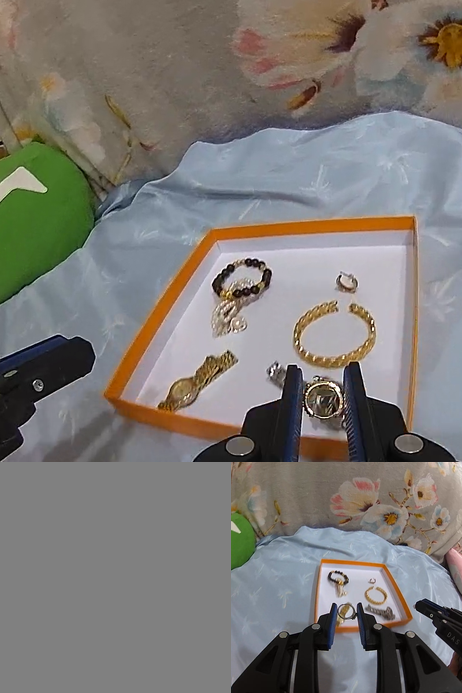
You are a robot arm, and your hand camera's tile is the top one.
**Question:** 20 cm — is the point at column 300, row 90 closer than that to the camera?
**Answer:** no

**Question:** Along the viewing direction, how far away is the shallow orange cardboard box at column 182, row 325?
**Answer:** roughly 30.9 cm

**Question:** Tell me how much more distant the point at column 53, row 325 is than the point at column 370, row 217.
**Answer:** roughly 9.6 cm

**Question:** How do the point at column 398, row 93 and the point at column 356, row 429 compare, which is closer to the camera?
**Answer:** the point at column 356, row 429

**Question:** Compute the depth of the point at column 111, row 67 in camera coordinates.
**Answer:** roughly 48.1 cm

**Question:** the depth at the point at column 388, row 108?
**Answer:** roughly 40.3 cm

**Question:** How far from the point at column 398, row 93 is the shallow orange cardboard box at column 182, row 325?
**Answer:** roughly 35.9 cm

**Question:** Give an estimate of the distance between the point at column 388, row 108 and the point at column 53, row 325.
**Answer:** roughly 48.8 cm

